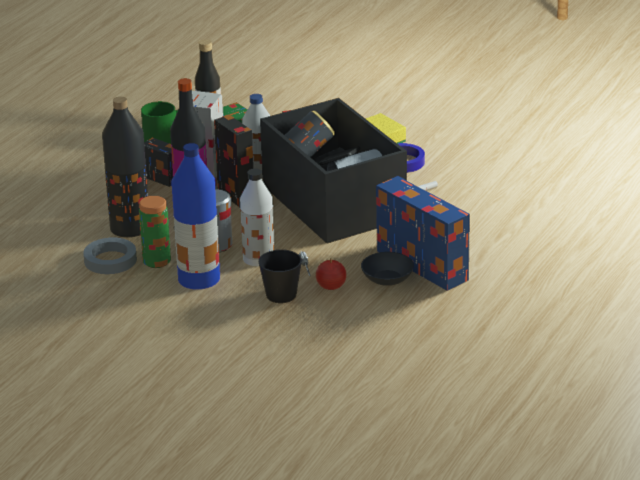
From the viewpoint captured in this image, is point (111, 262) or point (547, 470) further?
point (111, 262)

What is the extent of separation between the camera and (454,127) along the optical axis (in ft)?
15.923

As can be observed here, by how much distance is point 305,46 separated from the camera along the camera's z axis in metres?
5.258

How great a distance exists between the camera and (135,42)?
530.2 centimetres

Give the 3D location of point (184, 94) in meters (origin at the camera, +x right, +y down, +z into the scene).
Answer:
(-0.291, -0.313, 4.416)

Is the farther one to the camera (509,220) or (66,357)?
(509,220)

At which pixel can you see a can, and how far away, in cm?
(310, 133), 450.9 cm

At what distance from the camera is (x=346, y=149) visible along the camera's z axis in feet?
15.228

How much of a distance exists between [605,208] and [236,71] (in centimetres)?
110.7

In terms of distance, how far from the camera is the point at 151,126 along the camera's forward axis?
4750 millimetres

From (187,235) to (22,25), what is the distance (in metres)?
1.434

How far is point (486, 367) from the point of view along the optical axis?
3.984m

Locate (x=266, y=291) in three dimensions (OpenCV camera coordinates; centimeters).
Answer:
(-10.9, 10.5, 420.2)

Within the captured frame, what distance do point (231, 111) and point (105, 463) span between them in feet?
3.921

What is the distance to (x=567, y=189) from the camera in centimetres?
458.3

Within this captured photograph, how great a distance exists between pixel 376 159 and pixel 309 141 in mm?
207

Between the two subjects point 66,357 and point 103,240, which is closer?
point 66,357

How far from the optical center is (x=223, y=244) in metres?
4.370
